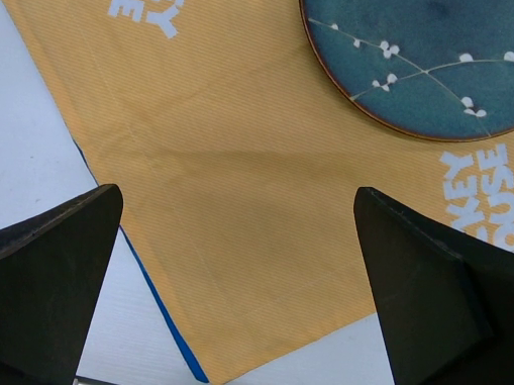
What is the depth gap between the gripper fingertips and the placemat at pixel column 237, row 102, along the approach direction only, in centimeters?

12.7

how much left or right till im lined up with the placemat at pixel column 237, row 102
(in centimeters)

left by 0.6

